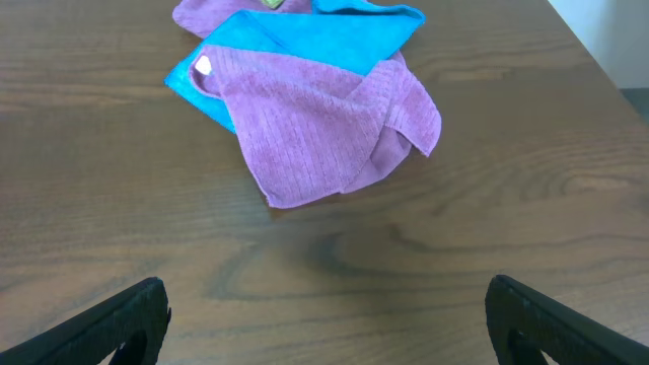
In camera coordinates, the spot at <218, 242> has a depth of 29.6 cm.
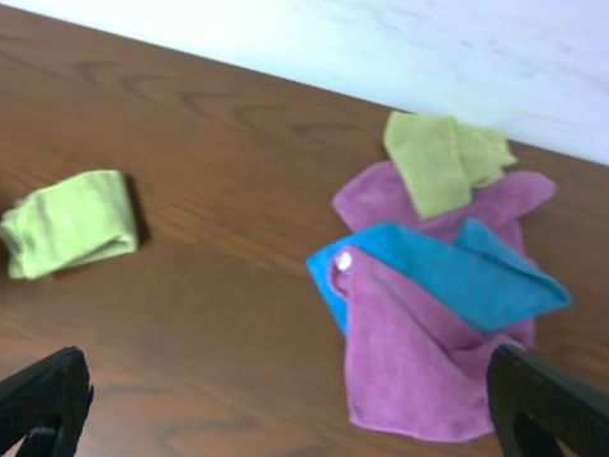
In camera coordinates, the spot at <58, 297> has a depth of 48.9 cm.
